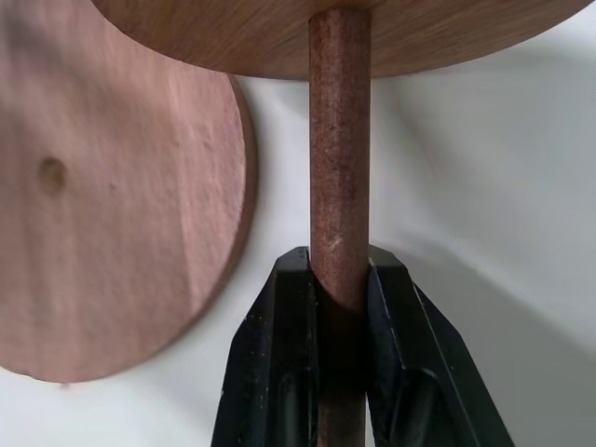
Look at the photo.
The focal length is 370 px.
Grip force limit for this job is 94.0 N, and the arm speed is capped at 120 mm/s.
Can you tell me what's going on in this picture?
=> Two black gripper fingers are holding a brown wooden rod above a white surface. A rounded wooden piece is at the top of the view, by the end of the rod. Off to the left is a flat, round wooden disc with a small round mark or hole in it.
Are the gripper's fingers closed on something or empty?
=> Closed on something
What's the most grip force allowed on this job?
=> The grip force limit is 94.0 N.
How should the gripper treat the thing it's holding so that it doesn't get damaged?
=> Keep a firm but gentle grip and move it slowly, so the wood isn't dented or knocked against anything.
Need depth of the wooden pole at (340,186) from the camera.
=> That's 7.5 cm.
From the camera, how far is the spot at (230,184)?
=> Estimated at 12.4 cm.
